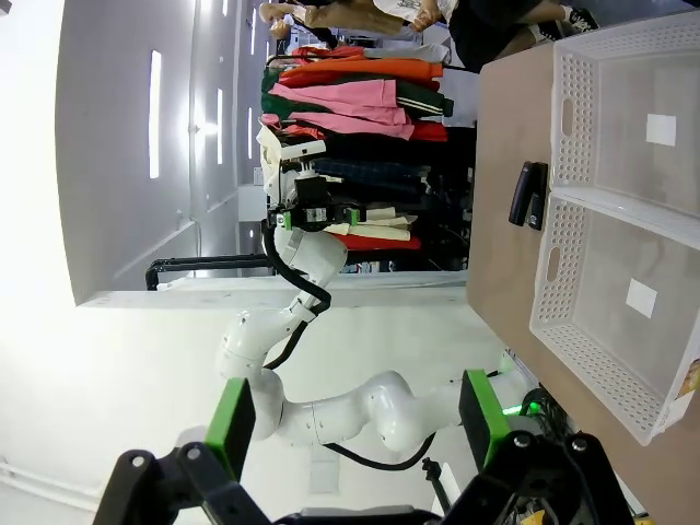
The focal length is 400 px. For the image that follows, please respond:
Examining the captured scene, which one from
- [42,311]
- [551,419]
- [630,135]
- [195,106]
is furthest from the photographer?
[195,106]

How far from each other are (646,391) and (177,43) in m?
3.719

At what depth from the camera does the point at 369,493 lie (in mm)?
2150

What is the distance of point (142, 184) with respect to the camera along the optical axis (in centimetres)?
249.3

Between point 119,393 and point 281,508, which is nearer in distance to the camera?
point 119,393

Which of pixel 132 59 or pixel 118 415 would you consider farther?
pixel 132 59

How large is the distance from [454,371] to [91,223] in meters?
2.177

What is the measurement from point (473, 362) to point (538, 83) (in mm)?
1717

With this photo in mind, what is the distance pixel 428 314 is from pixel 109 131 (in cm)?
212.4

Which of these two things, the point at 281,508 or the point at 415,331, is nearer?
the point at 415,331

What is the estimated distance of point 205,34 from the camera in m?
3.414

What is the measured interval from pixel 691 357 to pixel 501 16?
1.502m

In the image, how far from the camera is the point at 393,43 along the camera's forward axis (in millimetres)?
3555

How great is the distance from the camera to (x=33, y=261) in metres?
1.617

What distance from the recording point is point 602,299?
19.02 inches

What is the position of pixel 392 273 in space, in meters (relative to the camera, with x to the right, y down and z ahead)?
(0.212, 0.020, 2.243)

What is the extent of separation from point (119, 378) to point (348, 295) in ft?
4.375

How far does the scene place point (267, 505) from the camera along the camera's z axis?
215.3 centimetres

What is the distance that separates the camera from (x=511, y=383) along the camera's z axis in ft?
3.095

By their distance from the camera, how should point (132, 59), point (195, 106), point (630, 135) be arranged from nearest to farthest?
point (630, 135) → point (132, 59) → point (195, 106)

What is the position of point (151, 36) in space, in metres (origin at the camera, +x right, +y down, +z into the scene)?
(-1.495, -1.721, 2.292)

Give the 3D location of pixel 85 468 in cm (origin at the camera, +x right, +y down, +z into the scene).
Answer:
(-186.1, 137.1, 205.0)

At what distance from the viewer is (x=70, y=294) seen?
1684mm
